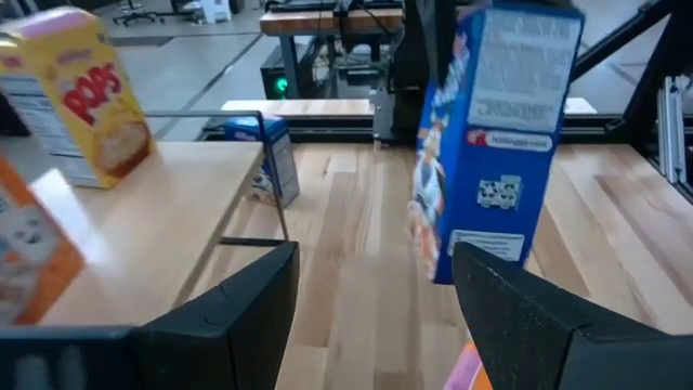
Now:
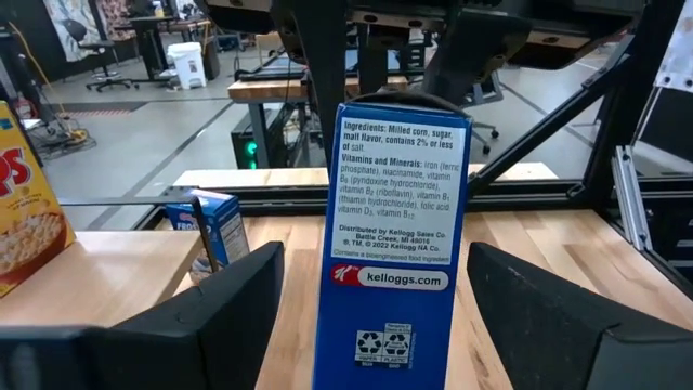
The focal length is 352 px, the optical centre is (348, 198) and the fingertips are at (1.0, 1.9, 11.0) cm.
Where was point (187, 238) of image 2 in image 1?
[251, 148]
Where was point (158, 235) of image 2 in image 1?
[225, 145]
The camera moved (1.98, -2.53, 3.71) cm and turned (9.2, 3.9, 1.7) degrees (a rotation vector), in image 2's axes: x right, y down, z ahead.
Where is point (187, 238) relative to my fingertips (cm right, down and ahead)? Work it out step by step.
In image 1: (251, 148)
Lens distortion: small
Without the rotation = (251, 148) rotated by (-9.2, -3.9, -1.7) degrees = (225, 208)
Parallax in x = 225 − 187 = 38 px
Pixels from centre = 225 − 348 = -123 px
Depth = (focal length × move right − pixels from centre × move ahead) ÷ parallax = (352 × 1.98 − (-123) × 3.71) ÷ 38 = (696.96 − (-456.33)) ÷ 38 = 1153.29 ÷ 38 = 30.3 cm
Right of the camera = (x − centre x) × depth ÷ focal length = (187 − 348) × 30.3 ÷ 352 = -13.9 cm
Down from the camera = (y − centre y) × depth ÷ focal length = (238 − 198) × 30.3 ÷ 352 = 3.4 cm
Offset = (right, down, depth) − fingertips = (-13.9, 3.4, 30.3) − (1.0, 1.9, 11.0) = (-14.9, 1.5, 19.3) cm
Would the fingertips close on that exact spot? no
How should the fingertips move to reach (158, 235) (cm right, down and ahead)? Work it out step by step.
In image 1: (225, 145)
Lens distortion: small
Without the rotation = (225, 145) rotated by (-9.2, -3.9, -1.7) degrees = (198, 205)
Parallax in x = 198 − 158 = 40 px
Pixels from centre = 198 − 348 = -150 px
Depth = (focal length × move right − pixels from centre × move ahead) ÷ parallax = (352 × 1.98 − (-150) × 3.71) ÷ 40 = (696.96 − (-556.5)) ÷ 40 = 1253.46 ÷ 40 = 31.3 cm
Right of the camera ≈ -17.1 cm
Down from the camera ≈ 3.4 cm
Offset = (right, down, depth) − fingertips = (-17.1, 3.4, 31.3) − (1.0, 1.9, 11.0) = (-18.1, 1.5, 20.3) cm
Would the fingertips close on that exact spot? no
